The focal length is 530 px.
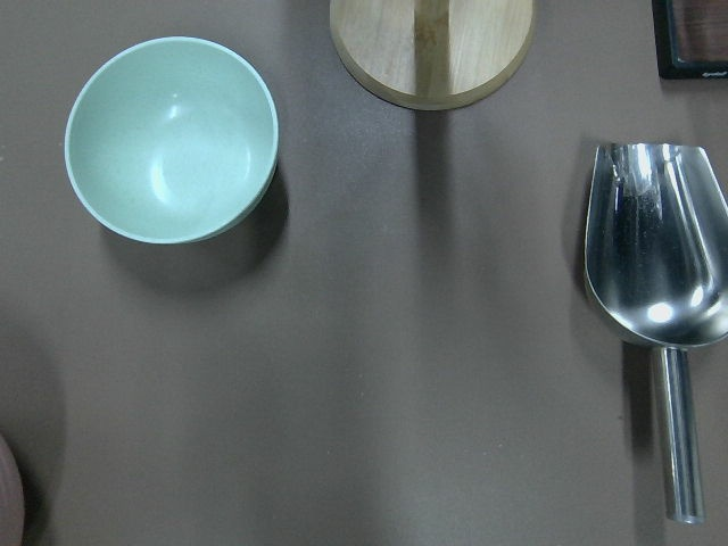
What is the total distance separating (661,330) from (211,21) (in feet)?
1.248

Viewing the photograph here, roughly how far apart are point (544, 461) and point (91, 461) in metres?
0.300

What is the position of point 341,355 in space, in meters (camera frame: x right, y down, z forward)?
(-0.016, 0.057, 0.356)

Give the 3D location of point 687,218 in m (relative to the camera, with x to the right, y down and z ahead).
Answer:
(0.206, -0.033, 0.335)

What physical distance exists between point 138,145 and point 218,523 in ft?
0.860

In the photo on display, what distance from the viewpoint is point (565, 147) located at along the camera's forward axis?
37.1 cm

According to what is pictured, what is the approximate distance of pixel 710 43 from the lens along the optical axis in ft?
1.208

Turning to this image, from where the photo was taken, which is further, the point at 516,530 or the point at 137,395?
the point at 137,395

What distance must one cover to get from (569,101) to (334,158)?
0.173m

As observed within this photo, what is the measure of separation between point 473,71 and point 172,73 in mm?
208

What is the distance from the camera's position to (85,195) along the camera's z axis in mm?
326

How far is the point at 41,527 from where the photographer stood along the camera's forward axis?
1.138 ft

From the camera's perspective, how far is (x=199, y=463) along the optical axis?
0.349 metres

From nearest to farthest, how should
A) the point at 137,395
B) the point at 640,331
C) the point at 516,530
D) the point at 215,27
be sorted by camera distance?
the point at 640,331 → the point at 516,530 → the point at 137,395 → the point at 215,27

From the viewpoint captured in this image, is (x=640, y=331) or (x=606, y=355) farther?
(x=606, y=355)

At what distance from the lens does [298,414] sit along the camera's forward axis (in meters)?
0.351

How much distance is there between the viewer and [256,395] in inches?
13.95

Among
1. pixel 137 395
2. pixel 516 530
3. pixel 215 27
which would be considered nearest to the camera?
pixel 516 530

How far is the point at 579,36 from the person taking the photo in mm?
384

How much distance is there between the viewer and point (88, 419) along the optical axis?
14.04 inches

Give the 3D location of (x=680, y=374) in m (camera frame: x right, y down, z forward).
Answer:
(0.180, 0.059, 0.299)

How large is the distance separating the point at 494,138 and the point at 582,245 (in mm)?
97

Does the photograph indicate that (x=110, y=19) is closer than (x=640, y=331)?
No
